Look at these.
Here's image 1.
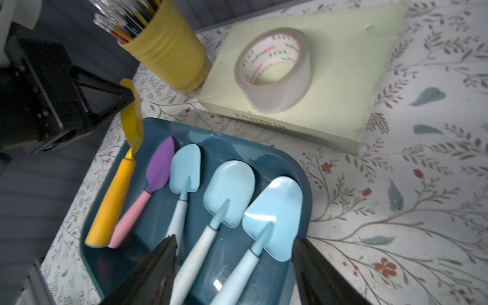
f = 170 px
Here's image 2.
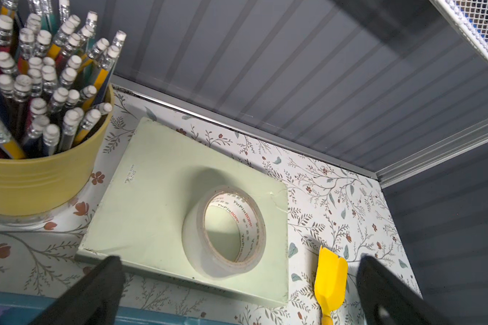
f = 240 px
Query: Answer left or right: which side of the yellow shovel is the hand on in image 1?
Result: right
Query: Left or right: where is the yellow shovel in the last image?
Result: right
